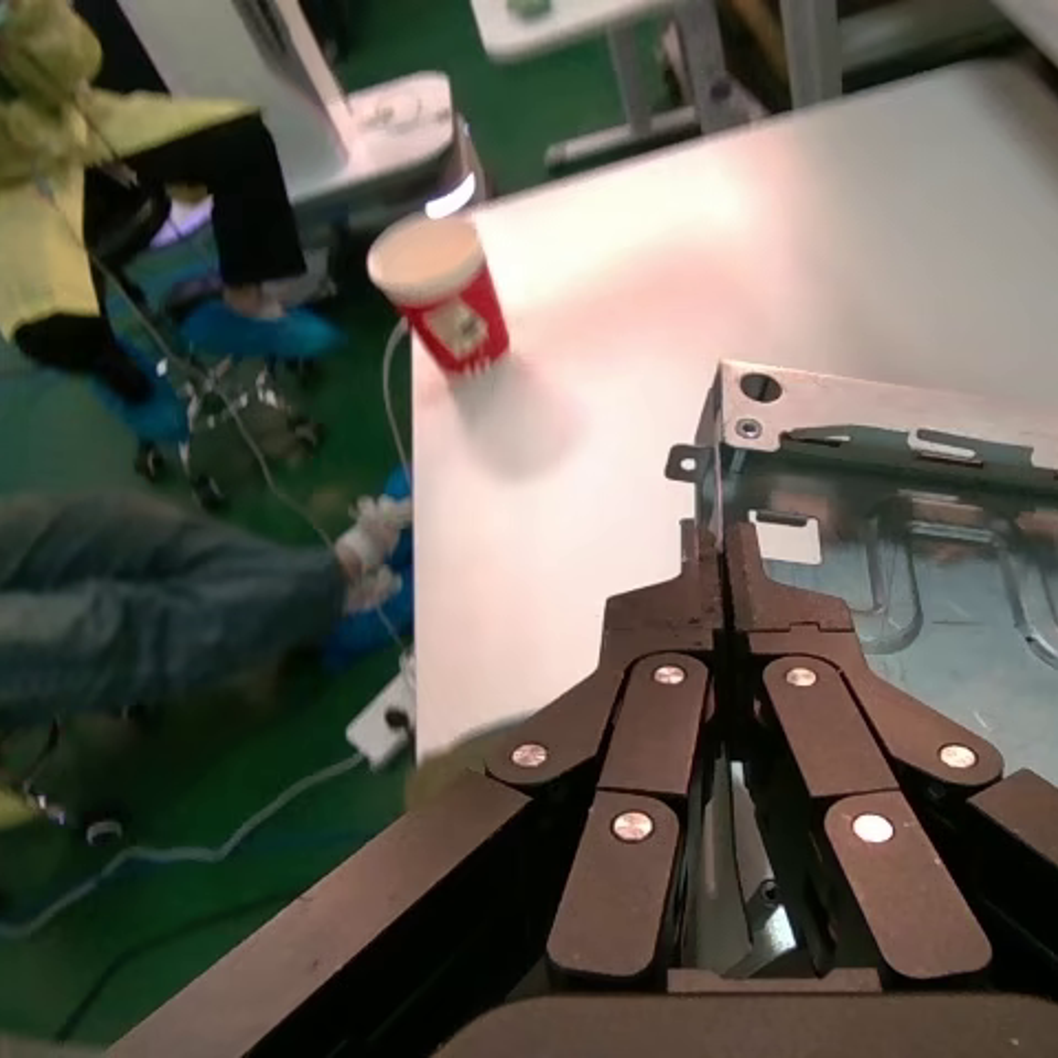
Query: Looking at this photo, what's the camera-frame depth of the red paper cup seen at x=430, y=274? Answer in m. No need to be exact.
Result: 0.65
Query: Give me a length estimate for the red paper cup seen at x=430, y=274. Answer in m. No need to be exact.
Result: 0.12
